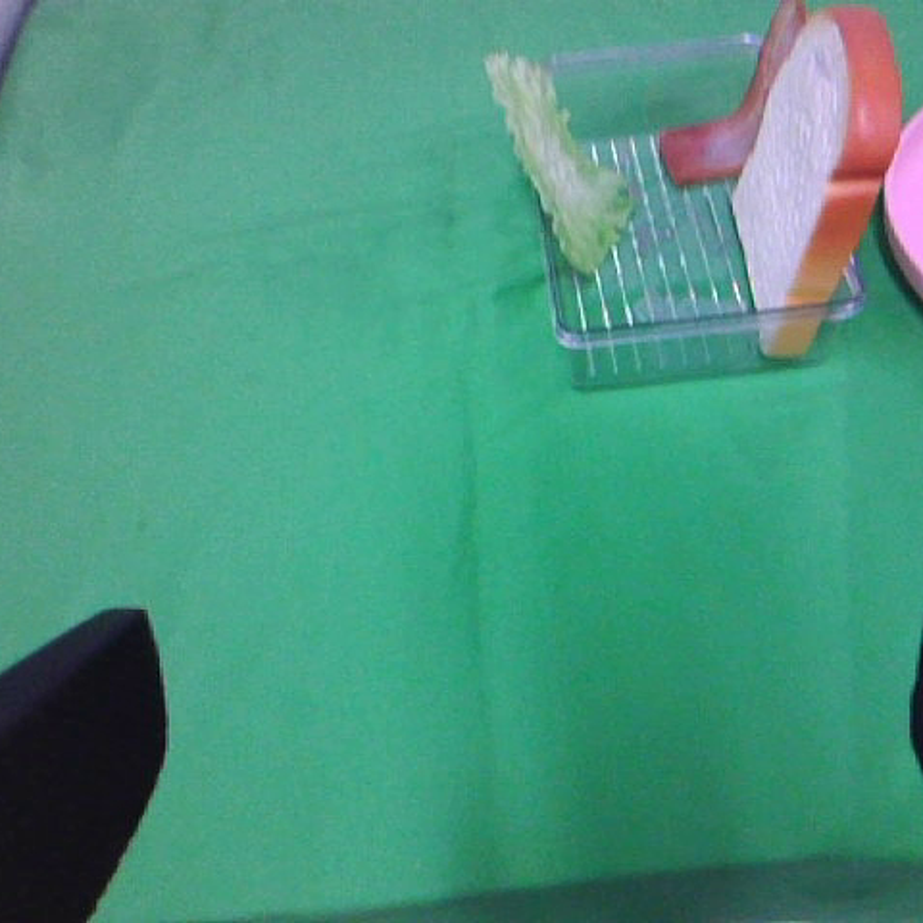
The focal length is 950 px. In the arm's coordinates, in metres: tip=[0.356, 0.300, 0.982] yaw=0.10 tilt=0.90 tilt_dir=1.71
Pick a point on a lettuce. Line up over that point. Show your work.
Lettuce: at (585, 197)
Where the gripper would land: (559, 869)
Error right in the picture: about 0.018 m
Error up in the picture: about 0.316 m
Picture right, in the arm's axes = (cos(yaw), sin(yaw)) = (cos(0.10), sin(0.10)) = (0.995, 0.100)
Picture up, in the arm's axes = (-sin(yaw), cos(yaw)) = (-0.100, 0.995)
Move = error right * picture right + error up * picture up = 0.018 * (0.995, 0.100) + 0.316 * (-0.100, 0.995) = (-0.014, 0.316) m
New position = tip + move = (0.356, 0.300) + (-0.014, 0.316) = (0.342, 0.616) m
Length of the move = sqrt((-0.014)^2 + 0.316^2) = 0.316 m
Already lined up (within 0.02 m)? 0.316 >= 0.02, so no
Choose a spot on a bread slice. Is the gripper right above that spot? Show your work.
Bread slice: at (833, 116)
Where the gripper would land: (559, 869)
Error right in the picture: about 0.108 m
Error up in the picture: about 0.248 m
Picture right, in the arm's axes = (cos(yaw), sin(yaw)) = (cos(0.10), sin(0.10)) = (0.995, 0.100)
Picture up, in the arm's axes = (-sin(yaw), cos(yaw)) = (-0.100, 0.995)
Move = error right * picture right + error up * picture up = 0.108 * (0.995, 0.100) + 0.248 * (-0.100, 0.995) = (0.083, 0.258) m
New position = tip + move = (0.356, 0.300) + (0.083, 0.258) = (0.439, 0.558) m
Length of the move = sqrt(0.083^2 + 0.258^2) = 0.271 m
Lined up (within 0.02 m)? 0.271 >= 0.02, so no
